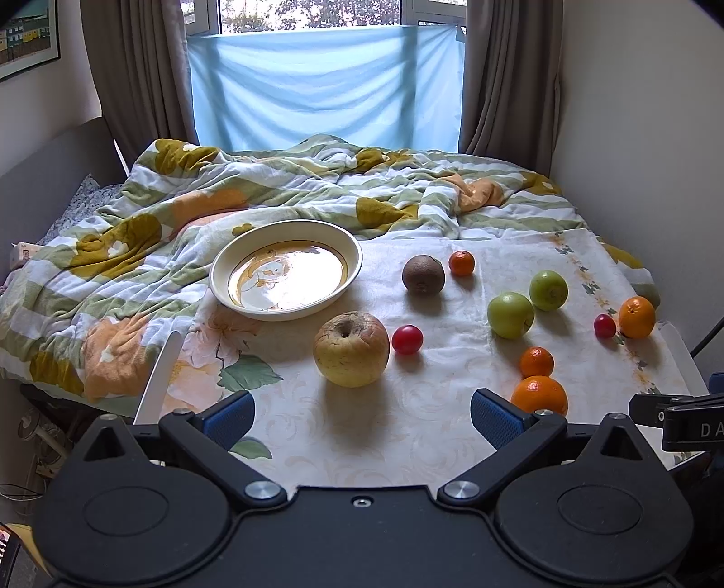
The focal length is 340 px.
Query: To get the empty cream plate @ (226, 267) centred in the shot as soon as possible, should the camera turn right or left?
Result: left
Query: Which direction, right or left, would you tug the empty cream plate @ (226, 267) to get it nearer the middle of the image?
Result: right
